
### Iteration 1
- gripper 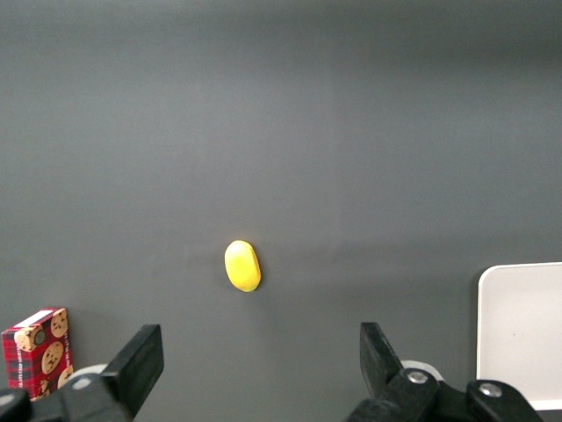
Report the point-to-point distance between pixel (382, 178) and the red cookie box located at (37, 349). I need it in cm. 60.1 centimeters
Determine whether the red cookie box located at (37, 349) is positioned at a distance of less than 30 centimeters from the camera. No
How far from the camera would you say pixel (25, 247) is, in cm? 56.3 centimeters

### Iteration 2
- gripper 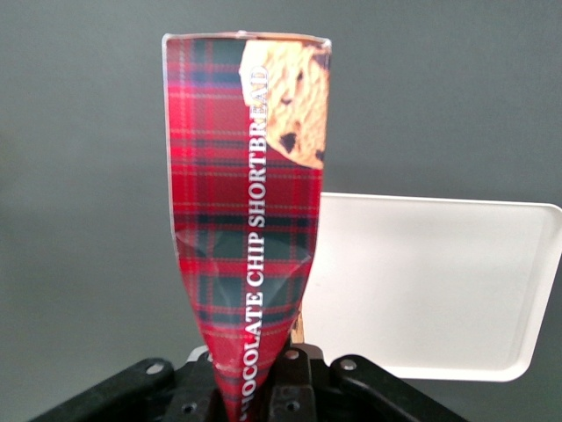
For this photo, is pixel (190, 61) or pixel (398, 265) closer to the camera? Pixel (190, 61)
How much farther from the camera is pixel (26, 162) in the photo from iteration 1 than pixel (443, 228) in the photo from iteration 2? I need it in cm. 10.2 centimeters

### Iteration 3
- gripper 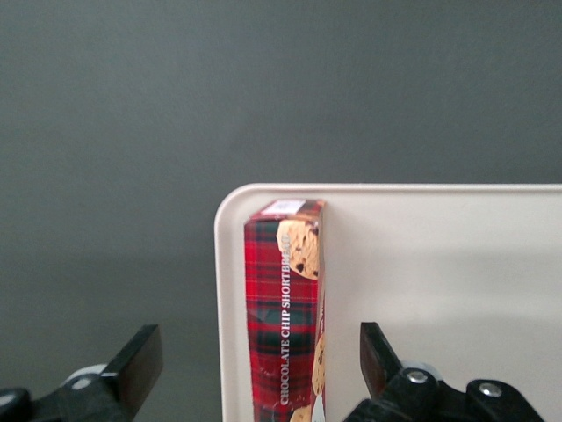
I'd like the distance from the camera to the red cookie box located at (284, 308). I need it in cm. 14.9 centimeters
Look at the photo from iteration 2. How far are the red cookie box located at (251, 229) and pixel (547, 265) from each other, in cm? 50.7 centimeters
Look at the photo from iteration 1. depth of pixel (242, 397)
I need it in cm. 60.4 centimeters
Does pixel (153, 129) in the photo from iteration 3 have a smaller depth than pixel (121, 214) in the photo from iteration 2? Yes
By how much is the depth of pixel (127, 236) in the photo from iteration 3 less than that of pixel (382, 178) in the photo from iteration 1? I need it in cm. 29.7 centimeters
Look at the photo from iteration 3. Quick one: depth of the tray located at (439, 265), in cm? 23.2 centimeters
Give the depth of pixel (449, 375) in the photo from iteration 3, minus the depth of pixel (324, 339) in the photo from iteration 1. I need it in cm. -34.7 centimeters
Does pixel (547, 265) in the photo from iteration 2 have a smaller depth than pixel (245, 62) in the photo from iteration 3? No
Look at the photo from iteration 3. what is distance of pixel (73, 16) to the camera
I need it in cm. 23.1 centimeters
